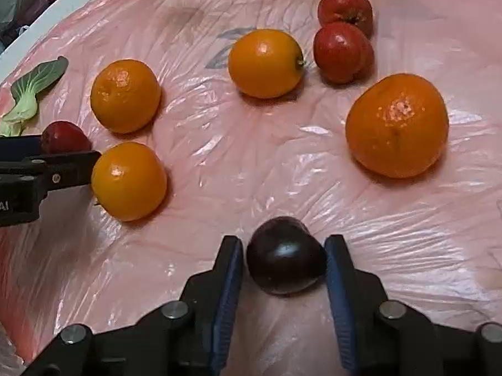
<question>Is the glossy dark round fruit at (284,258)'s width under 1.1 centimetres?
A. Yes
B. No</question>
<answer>B</answer>
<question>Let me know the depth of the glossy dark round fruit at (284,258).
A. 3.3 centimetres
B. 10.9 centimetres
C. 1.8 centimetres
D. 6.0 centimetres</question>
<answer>B</answer>
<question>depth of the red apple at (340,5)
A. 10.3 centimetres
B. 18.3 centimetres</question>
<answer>B</answer>
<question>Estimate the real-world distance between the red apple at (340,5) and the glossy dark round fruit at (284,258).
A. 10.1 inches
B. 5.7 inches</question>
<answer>B</answer>
